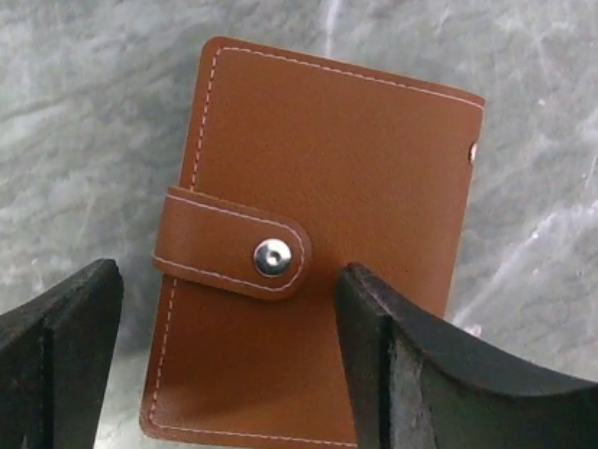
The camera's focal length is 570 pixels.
[request] What's the straight distance from the spot at pixel [552, 338] over to the spot at pixel [131, 249]? Use centimeters. Reply in plain English.
[reply] Just about 13.4 cm.
[request] What's the straight distance from the spot at pixel [112, 346] over to the spot at pixel [141, 222]? Use centimeters. Reply in plain English.
[reply] Just about 3.3 cm.
[request] What's the straight distance from the spot at pixel [116, 361] over to the spot at pixel [3, 29]? Use centimeters. Reply in plain English.
[reply] Just about 9.2 cm.
[request] distance from camera to the spot at pixel [90, 427]? Use centimeters. Reply in plain English.
[reply] 12.4 cm from the camera.
[request] I need to know if the spot at pixel [3, 29] is closer than 7 cm to the camera. Reply YES or NO.
[reply] NO
